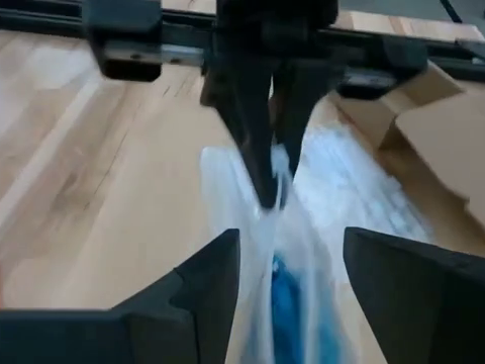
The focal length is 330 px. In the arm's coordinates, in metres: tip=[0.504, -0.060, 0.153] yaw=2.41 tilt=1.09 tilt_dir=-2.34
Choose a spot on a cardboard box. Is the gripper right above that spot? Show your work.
Cardboard box: at (465, 127)
Where the gripper would land: (262, 358)
Offset right in the image ≈ 0.196 m
Offset up in the image ≈ 0.193 m
Image right, in the arm's axes = (cos(yaw), sin(yaw)) = (cos(2.41), sin(2.41)) = (-0.744, 0.668)
Image up, in the arm's axes = (-sin(yaw), cos(yaw)) = (-0.668, -0.744)
Move = offset right × image right + offset up × image up = 0.196 × (-0.744, 0.668) + 0.193 × (-0.668, -0.744) = (-0.275, -0.013) m
New position = tip + move = (0.504, -0.060) + (-0.275, -0.013) = (0.229, -0.073) m
Length of the move = √((-0.275)² + (-0.013)²) = 0.275 m
Lined up (within 0.02 m)? 0.275 ≥ 0.02, so no
